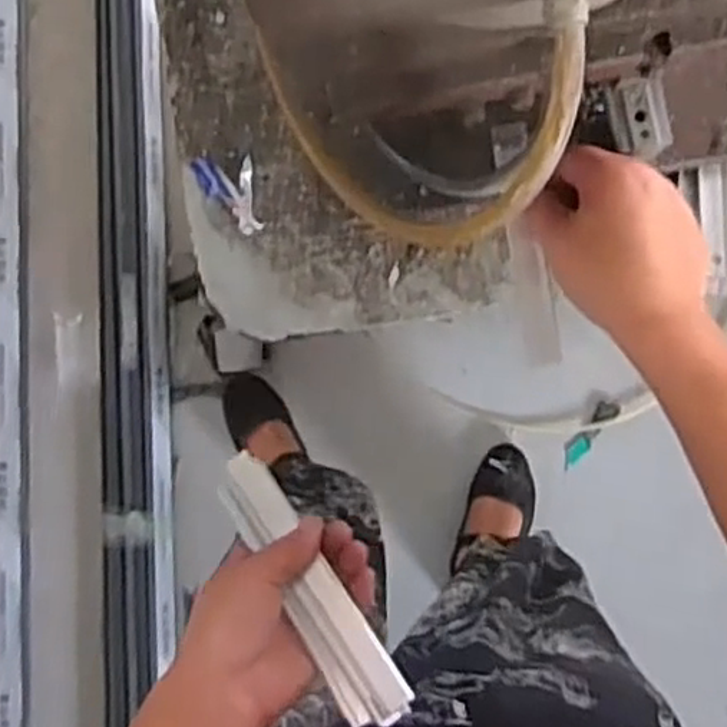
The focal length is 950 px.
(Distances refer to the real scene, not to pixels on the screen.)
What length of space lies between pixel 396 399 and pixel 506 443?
0.198 m

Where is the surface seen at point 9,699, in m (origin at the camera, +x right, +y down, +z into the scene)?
(-0.536, 0.503, 1.490)

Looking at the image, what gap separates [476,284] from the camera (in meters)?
0.594

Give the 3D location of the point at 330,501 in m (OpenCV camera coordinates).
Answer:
(-0.042, 0.173, 1.243)

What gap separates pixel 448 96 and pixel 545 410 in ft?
3.449

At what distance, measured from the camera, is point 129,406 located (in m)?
1.430

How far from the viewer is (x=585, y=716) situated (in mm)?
575

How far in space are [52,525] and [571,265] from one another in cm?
124.4

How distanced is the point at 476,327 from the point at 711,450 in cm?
103.0

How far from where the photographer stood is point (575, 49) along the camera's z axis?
329mm

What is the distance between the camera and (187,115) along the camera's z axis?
611mm

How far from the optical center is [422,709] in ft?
1.810

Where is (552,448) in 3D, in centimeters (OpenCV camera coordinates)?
(28.7, 12.4, 146.0)

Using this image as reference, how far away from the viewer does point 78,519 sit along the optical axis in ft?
5.006

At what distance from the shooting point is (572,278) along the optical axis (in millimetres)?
459

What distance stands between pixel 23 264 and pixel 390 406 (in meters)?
0.628

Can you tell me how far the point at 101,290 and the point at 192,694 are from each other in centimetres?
107.5

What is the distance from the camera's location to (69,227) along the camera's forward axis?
1.494 m
